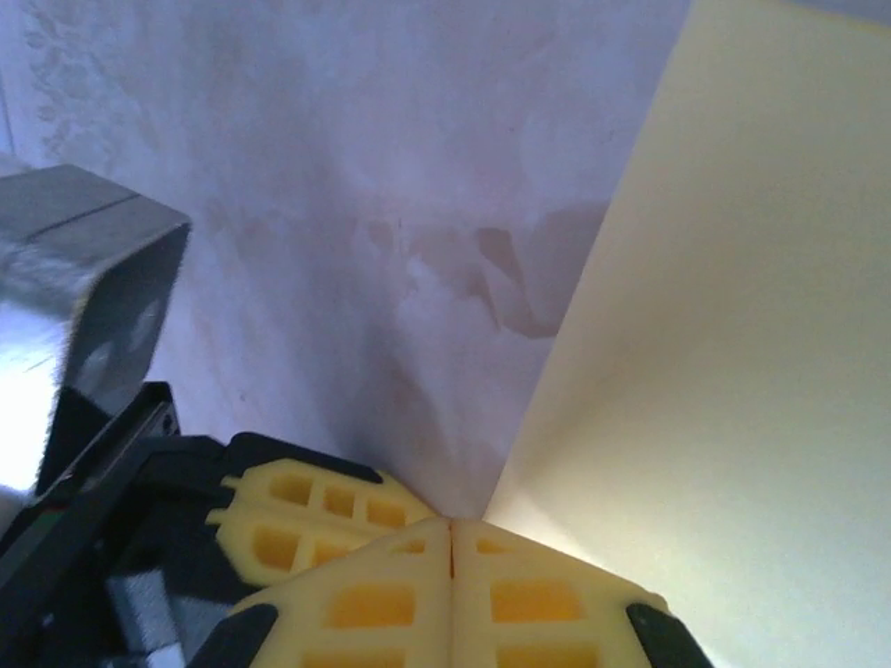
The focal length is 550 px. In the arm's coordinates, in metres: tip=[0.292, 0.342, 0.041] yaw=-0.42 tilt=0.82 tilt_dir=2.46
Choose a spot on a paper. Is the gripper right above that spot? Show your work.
Paper: at (752, 348)
Spot straight below the gripper: (552, 484)
Error right in the picture ≈ 0.034 m
Error up in the picture ≈ 0.036 m
Picture right, in the arm's axes = (cos(yaw), sin(yaw)) = (cos(-0.42), sin(-0.42)) = (0.913, -0.408)
Picture up, in the arm's axes = (-sin(yaw), cos(yaw)) = (0.408, 0.913)
Move = error right · picture right + error up · picture up = 0.034 · (0.913, -0.408) + 0.036 · (0.408, 0.913) = (0.046, 0.019) m
New position = tip + move = (0.292, 0.342) + (0.046, 0.019) = (0.338, 0.361) m
Length of the move = √(0.046² + 0.019²) = 0.050 m
Lined up (within 0.02 m)? 0.050 ≥ 0.02, so no
